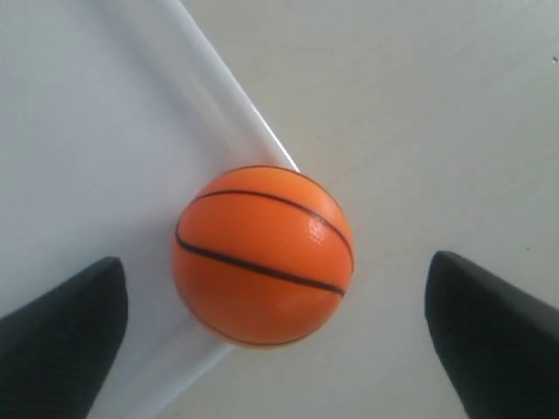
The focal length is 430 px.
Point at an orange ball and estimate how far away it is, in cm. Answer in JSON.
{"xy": [263, 246], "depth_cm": 11.8}
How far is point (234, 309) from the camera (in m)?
0.121
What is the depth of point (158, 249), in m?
0.167
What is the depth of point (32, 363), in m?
0.076
